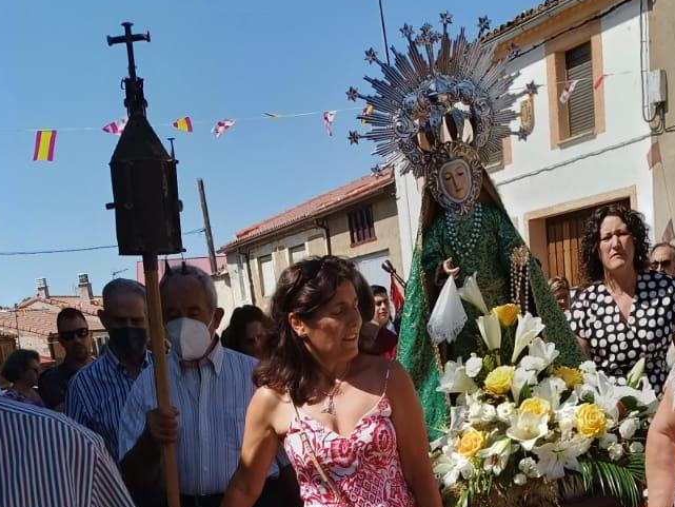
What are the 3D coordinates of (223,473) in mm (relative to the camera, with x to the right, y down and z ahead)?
(-422, 829, 2559)

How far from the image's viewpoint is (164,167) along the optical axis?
2236 mm

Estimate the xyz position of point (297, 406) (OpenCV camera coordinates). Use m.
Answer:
(-0.12, 0.48, 2.13)

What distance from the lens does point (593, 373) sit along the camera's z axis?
2.67 metres

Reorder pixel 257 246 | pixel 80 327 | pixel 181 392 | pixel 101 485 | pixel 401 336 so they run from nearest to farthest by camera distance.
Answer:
pixel 101 485
pixel 181 392
pixel 401 336
pixel 80 327
pixel 257 246

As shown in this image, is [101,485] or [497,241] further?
[497,241]

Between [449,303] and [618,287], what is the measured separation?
0.83m

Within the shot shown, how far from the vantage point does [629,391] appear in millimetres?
2561

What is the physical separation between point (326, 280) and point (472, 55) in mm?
1813

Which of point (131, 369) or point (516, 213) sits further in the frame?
point (516, 213)

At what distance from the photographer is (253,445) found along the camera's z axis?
2194 millimetres

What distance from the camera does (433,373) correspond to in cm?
299

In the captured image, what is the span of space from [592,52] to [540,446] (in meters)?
10.6

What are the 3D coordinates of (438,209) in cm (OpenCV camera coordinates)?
(52, -22, 337)

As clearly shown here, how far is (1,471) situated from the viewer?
1338 mm

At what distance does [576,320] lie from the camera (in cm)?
314

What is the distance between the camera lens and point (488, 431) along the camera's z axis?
2467mm

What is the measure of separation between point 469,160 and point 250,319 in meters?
1.62

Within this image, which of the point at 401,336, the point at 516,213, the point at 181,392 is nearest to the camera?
the point at 181,392

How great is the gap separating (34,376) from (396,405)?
12.4 ft

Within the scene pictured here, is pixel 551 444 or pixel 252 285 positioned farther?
pixel 252 285

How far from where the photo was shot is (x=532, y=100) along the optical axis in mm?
12439

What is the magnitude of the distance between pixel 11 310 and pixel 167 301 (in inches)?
1174
